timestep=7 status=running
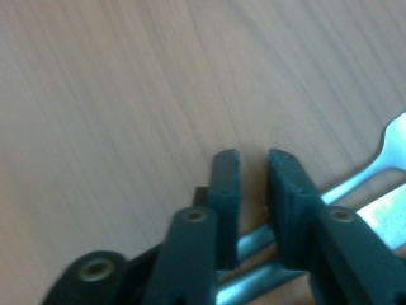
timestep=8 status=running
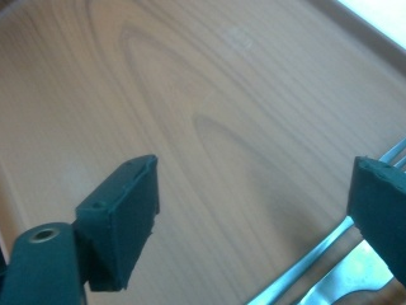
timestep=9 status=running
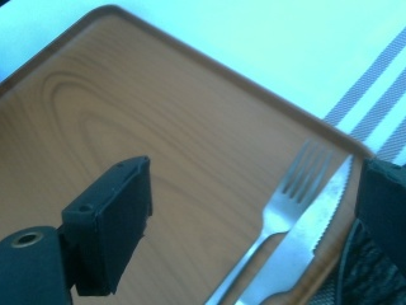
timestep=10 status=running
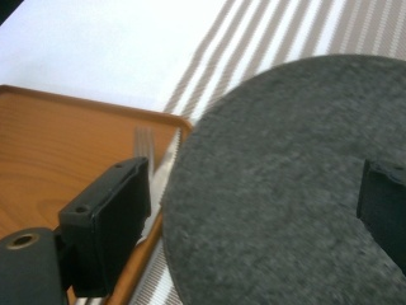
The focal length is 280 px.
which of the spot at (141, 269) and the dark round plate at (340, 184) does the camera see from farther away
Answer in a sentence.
The spot at (141, 269) is deeper.
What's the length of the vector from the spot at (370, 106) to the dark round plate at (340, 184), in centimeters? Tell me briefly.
roughly 5.9 cm
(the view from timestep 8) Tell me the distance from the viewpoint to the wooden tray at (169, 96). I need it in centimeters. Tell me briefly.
Looks like 19.7 cm.
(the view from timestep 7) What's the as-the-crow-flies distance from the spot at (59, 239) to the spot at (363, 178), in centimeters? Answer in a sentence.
They're about 13.0 cm apart.
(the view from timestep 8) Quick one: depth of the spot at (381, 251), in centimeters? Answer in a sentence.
That's 7.6 cm.
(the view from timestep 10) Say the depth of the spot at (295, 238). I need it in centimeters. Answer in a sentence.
The depth is 16.1 cm.
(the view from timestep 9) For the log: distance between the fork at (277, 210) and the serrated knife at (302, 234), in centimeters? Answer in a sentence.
The distance is about 2.2 cm.
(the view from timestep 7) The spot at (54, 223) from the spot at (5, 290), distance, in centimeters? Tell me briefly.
Somewhere around 3.6 cm.
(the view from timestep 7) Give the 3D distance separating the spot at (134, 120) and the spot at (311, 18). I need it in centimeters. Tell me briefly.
Looks like 8.5 cm.
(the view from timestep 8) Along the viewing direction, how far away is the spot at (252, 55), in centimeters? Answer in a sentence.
The depth is 18.7 cm.
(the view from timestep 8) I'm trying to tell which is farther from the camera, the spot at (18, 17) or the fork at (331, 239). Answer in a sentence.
The farther one is the spot at (18, 17).
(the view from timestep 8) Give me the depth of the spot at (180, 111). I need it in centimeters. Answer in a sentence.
It's 19.1 cm away.
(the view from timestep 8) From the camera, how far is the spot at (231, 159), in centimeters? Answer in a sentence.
The depth is 17.0 cm.
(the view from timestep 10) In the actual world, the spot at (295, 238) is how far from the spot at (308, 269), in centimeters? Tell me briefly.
Just about 1.8 cm.
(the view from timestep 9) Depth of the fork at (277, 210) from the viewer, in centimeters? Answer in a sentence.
Its depth is about 18.1 cm.
